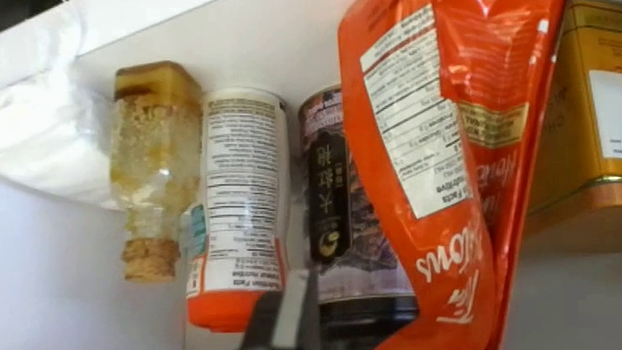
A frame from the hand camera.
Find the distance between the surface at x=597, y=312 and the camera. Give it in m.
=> 0.361 m
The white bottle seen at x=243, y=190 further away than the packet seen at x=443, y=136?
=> yes
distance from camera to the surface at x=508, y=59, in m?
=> 0.252 m
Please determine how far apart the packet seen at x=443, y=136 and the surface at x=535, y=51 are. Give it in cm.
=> 4.9 cm
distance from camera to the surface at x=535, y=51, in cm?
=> 24.7 cm
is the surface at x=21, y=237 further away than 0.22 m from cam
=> yes
